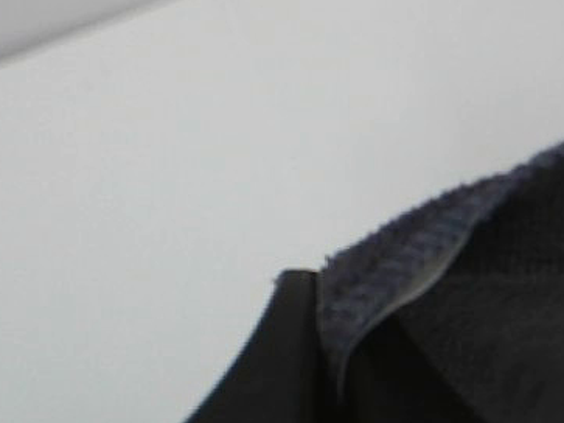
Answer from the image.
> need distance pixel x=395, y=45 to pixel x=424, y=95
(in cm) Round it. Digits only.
7
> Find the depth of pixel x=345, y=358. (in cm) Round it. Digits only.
9
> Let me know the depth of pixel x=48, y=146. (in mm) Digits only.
739
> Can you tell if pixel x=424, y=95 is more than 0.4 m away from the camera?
Yes
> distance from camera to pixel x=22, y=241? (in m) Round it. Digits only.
0.68
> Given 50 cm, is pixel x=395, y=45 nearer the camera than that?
No
